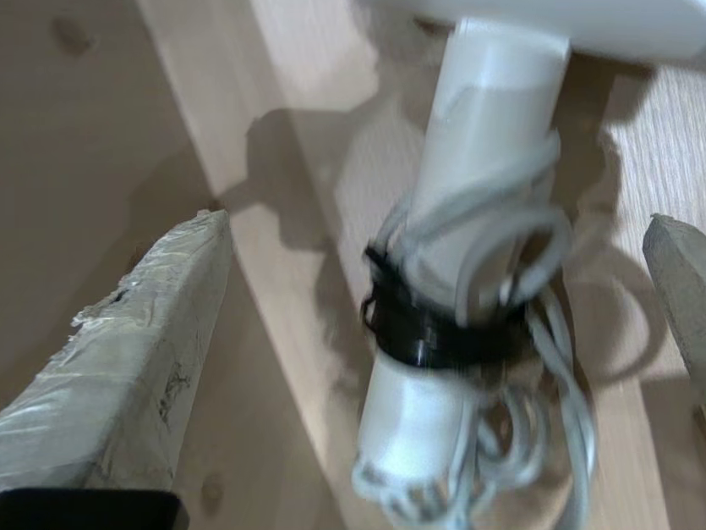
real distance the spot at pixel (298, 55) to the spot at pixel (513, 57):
10.0cm
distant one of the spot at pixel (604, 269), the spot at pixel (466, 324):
The spot at pixel (604, 269)
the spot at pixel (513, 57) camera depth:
14.0cm
